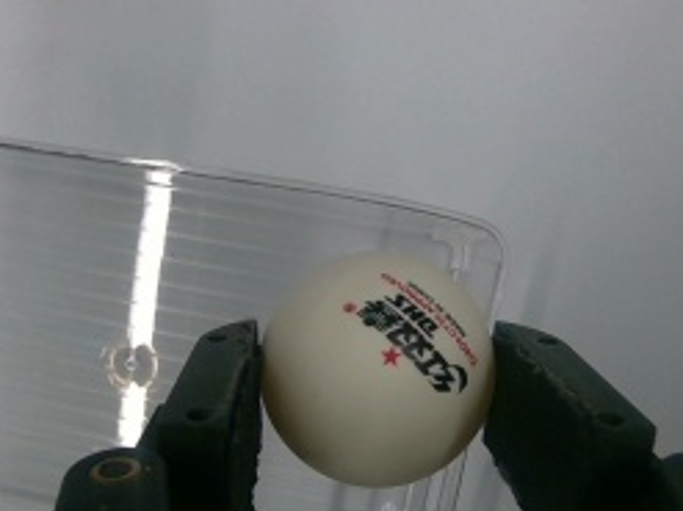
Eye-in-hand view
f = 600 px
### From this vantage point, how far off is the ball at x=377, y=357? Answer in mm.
Close to 82 millimeters.

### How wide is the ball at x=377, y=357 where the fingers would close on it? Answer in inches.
I'd put it at 1.3 inches.

